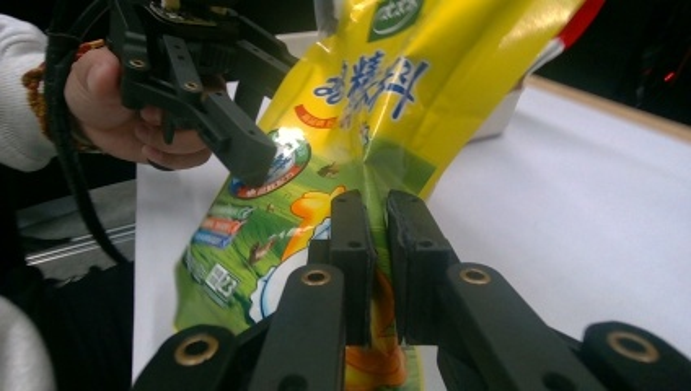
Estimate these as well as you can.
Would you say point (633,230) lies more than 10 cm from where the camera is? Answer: yep
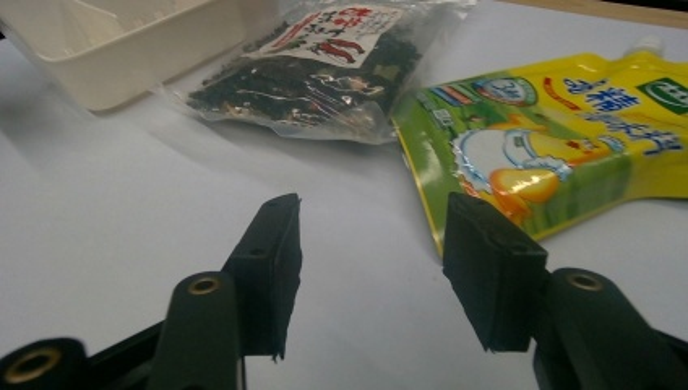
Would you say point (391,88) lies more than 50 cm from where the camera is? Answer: nope
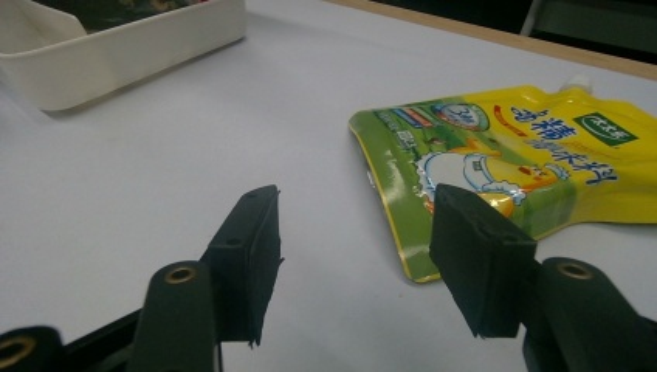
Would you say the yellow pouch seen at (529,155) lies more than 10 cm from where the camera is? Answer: yep
